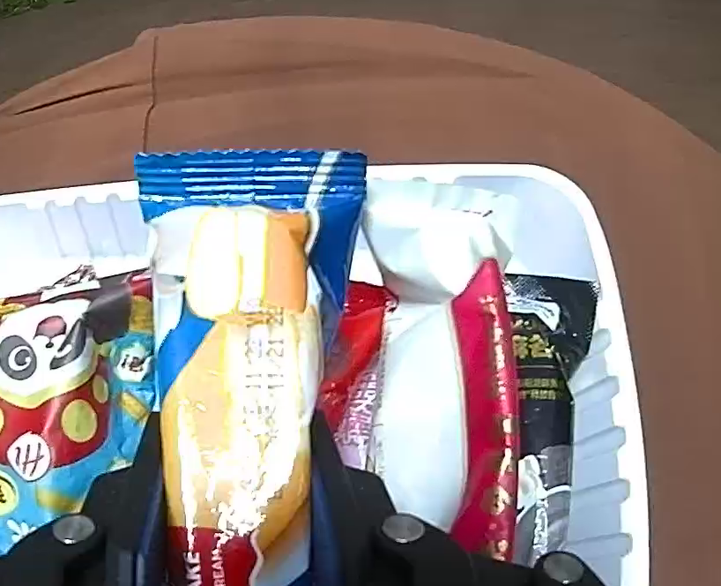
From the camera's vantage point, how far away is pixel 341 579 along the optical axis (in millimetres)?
72

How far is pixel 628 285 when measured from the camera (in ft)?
0.70

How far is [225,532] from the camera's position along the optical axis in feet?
0.29

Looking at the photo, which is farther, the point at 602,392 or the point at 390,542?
the point at 602,392

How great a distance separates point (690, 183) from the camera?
0.780 feet

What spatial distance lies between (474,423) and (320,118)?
0.19m

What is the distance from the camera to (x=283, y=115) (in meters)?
0.27

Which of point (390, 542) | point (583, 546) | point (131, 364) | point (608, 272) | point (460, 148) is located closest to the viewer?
point (390, 542)

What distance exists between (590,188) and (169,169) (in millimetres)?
197

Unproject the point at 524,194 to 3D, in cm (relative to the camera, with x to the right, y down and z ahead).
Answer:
(6.7, -3.8, 20.9)

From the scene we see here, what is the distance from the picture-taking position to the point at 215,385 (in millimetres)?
97

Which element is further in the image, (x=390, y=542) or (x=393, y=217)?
(x=393, y=217)

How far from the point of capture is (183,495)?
0.09 meters

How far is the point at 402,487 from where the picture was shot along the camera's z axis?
123 mm

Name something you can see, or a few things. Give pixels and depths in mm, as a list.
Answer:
- white tray (620, 386): 166 mm
- panda-print pack (47, 386): 116 mm
- blue roll cake pack (234, 411): 96 mm
- black pack (550, 357): 162 mm

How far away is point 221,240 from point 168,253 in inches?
0.47

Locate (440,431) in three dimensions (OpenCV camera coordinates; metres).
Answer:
(0.020, 0.033, 0.127)

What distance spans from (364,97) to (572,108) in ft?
0.38
